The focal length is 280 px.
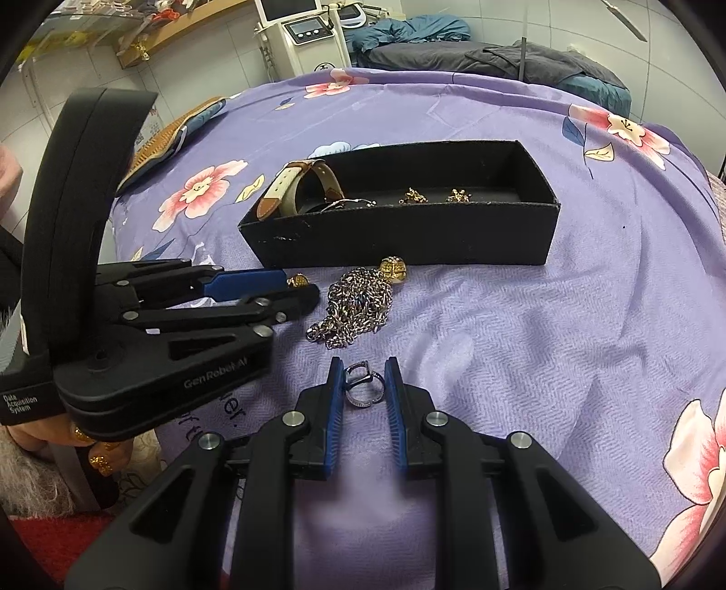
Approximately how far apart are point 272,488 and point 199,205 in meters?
0.352

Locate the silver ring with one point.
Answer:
(361, 386)

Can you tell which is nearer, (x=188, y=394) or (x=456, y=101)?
(x=188, y=394)

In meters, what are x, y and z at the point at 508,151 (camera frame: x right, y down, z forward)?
(0.112, -0.109, 0.172)

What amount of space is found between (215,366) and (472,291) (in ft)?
0.415

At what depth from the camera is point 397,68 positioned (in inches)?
42.82

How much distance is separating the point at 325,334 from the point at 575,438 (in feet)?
0.444

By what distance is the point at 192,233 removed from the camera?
10.41 inches

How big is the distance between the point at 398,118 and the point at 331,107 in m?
0.177

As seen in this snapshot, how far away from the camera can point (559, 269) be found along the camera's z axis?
5.21 inches

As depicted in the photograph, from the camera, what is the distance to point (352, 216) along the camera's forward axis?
149mm

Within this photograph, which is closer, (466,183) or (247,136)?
(466,183)

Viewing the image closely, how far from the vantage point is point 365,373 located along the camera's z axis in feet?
0.422

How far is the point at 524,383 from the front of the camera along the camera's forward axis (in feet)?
0.331

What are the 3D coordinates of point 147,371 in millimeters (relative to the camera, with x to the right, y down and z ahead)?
(-61, 22, 60)

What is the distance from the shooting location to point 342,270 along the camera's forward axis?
0.180 meters

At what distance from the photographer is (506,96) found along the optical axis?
30.3 cm

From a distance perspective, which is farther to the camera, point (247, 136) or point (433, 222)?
point (247, 136)
